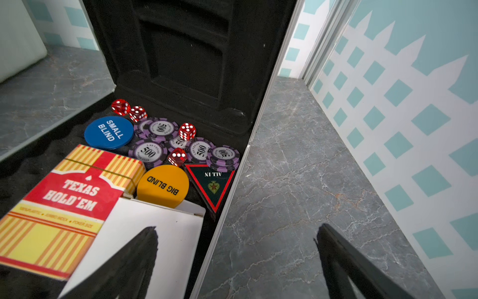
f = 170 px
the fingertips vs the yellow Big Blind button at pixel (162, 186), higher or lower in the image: lower
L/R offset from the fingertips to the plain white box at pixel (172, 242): left: 1.9 in
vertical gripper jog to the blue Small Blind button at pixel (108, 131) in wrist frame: up: 0.4 in
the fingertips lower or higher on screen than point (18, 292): higher
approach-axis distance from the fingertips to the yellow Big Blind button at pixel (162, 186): 2.8 in
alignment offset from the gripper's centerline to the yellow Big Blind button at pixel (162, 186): left: 2.9 in and down: 0.9 in
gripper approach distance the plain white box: 0.8 in
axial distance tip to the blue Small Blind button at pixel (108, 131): 4.8 in
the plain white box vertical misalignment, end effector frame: down: 1.3 in
